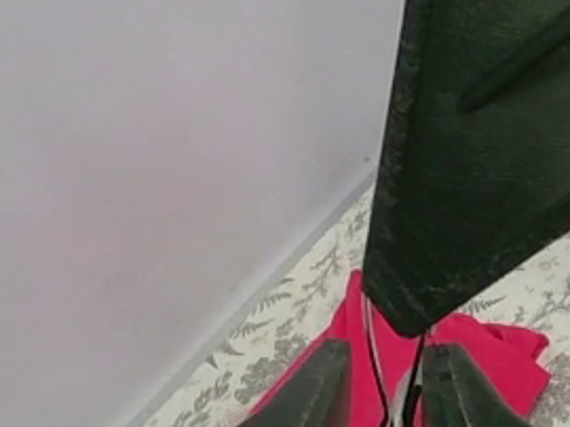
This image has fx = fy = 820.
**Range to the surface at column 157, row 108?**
Its depth is about 29 inches.

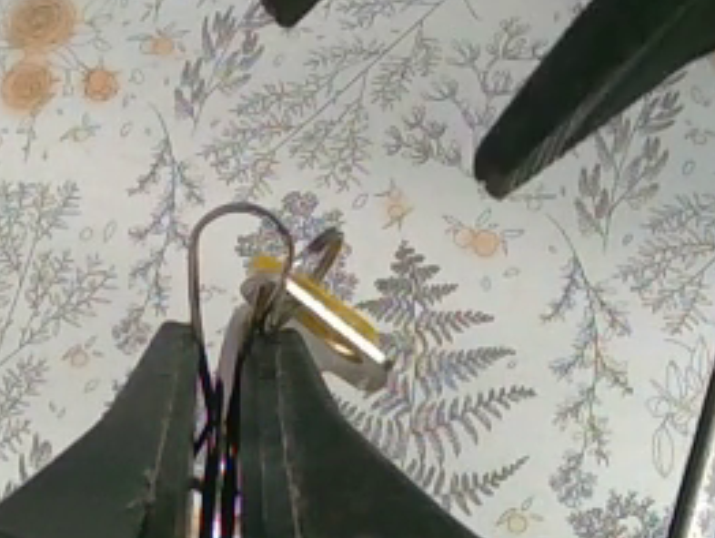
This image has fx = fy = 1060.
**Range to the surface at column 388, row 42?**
Its depth is about 21 inches.

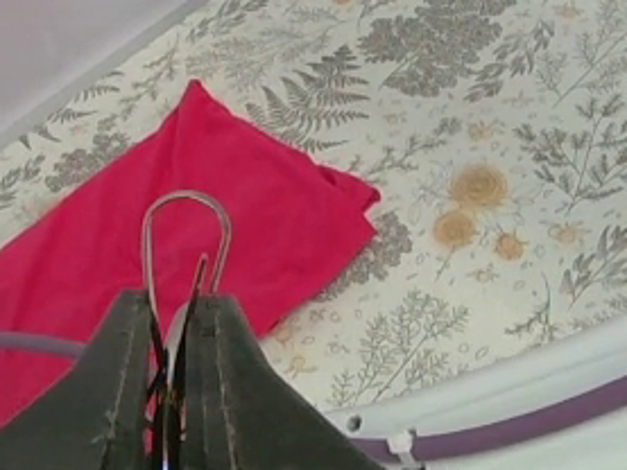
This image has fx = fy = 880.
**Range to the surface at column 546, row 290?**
Its depth is about 24 inches.

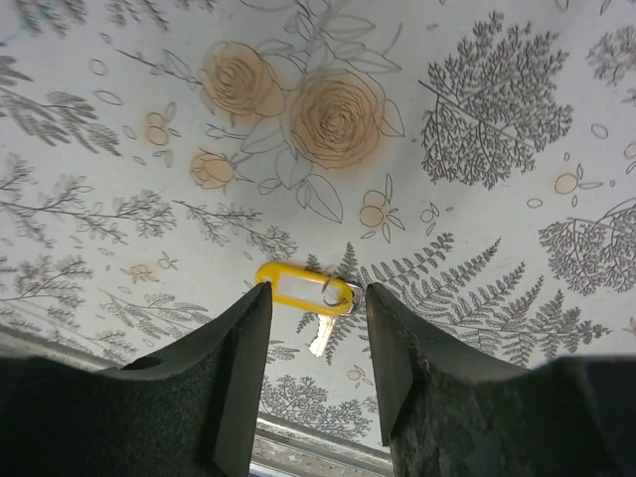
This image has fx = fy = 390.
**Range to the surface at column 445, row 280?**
Its depth is about 7 inches.

